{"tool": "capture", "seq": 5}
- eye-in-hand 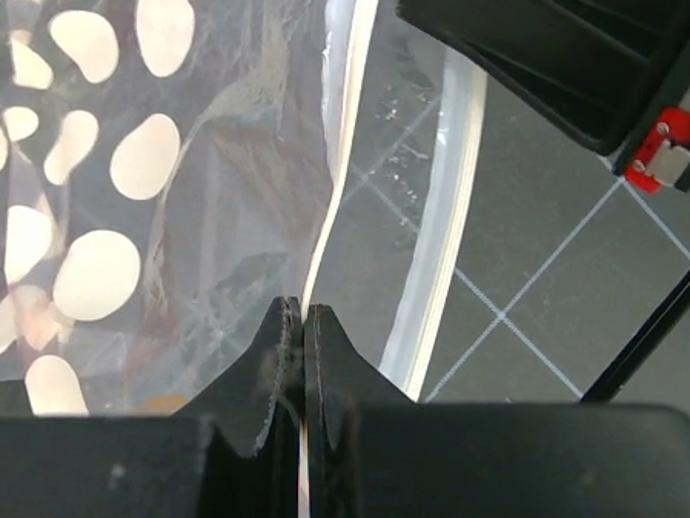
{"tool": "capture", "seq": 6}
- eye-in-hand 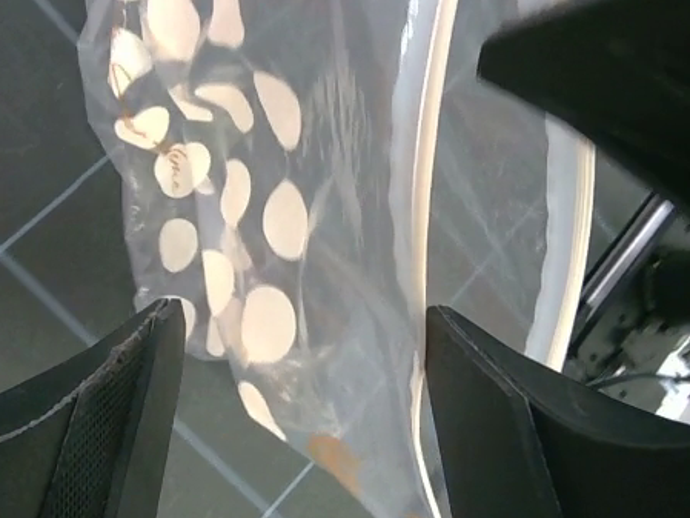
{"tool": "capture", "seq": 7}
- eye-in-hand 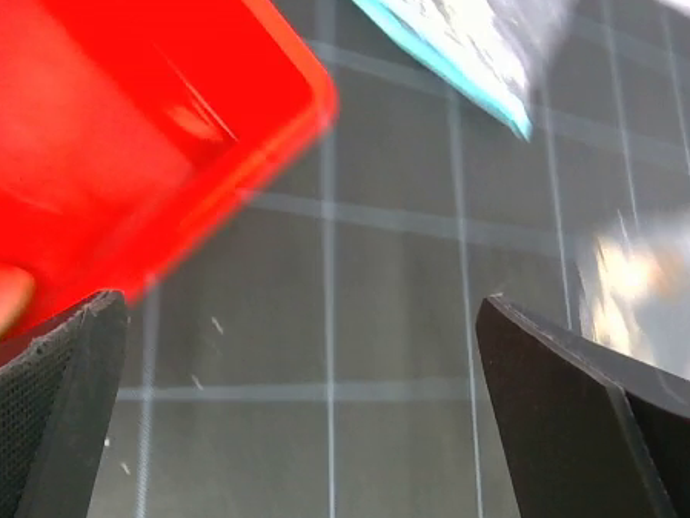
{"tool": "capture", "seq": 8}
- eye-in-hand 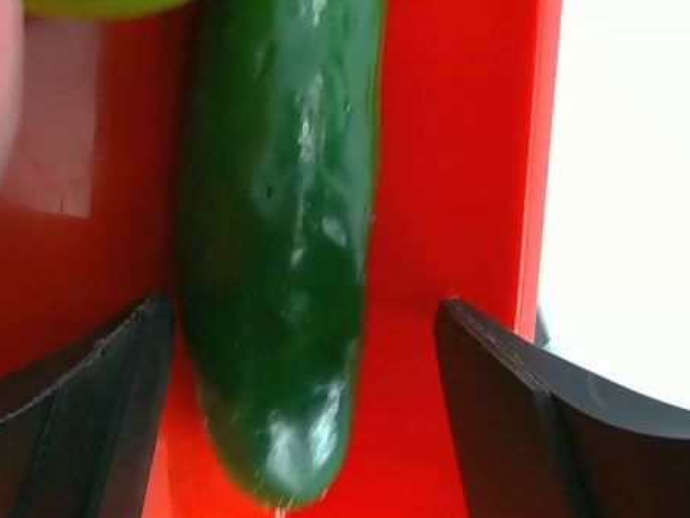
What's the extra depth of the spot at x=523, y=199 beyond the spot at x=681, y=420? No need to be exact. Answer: About 59 mm further away.
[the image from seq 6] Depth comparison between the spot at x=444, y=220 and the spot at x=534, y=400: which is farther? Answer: The spot at x=444, y=220, by depth.
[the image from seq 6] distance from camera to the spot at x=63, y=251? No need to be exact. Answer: About 323 mm from the camera.
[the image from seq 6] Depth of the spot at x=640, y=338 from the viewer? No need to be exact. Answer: Close to 473 mm.
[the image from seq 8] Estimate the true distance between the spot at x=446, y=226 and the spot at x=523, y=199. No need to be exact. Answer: Roughly 20 mm in a straight line.
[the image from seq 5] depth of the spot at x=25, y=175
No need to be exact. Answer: I'd say 265 mm.
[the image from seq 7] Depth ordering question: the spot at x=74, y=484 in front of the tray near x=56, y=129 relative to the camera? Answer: yes
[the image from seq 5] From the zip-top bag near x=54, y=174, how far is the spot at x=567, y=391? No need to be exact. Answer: approx 296 mm
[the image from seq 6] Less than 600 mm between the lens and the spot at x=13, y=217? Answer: yes
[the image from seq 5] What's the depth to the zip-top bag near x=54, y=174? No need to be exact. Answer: 266 mm.
